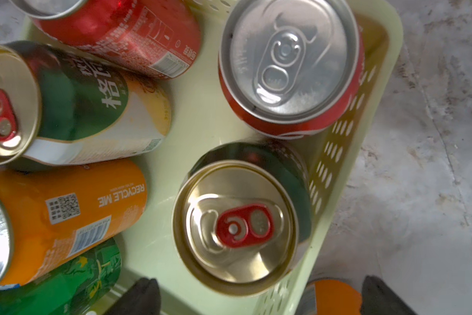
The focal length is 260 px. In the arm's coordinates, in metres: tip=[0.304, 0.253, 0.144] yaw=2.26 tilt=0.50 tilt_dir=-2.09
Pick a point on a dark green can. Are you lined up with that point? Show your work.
Dark green can: at (239, 225)
Going straight down, the gripper lands at: (268, 272)
Offset right in the picture ≈ -0.011 m
Offset up in the picture ≈ 0.018 m
Picture right, in the arm's axes = (cos(yaw), sin(yaw)) = (cos(2.26), sin(2.26)) = (-0.636, 0.772)
Picture up, in the arm's axes = (-sin(yaw), cos(yaw)) = (-0.772, -0.636)
Move = offset right * picture right + offset up * picture up = -0.011 * (-0.636, 0.772) + 0.018 * (-0.772, -0.636) = (-0.007, -0.020) m
New position = tip + move = (0.304, 0.253) + (-0.007, -0.020) = (0.297, 0.233) m
Length of the move = sqrt((-0.007)^2 + (-0.020)^2) = 0.021 m
Lined up (within 0.02 m)? 0.021 >= 0.02, so no
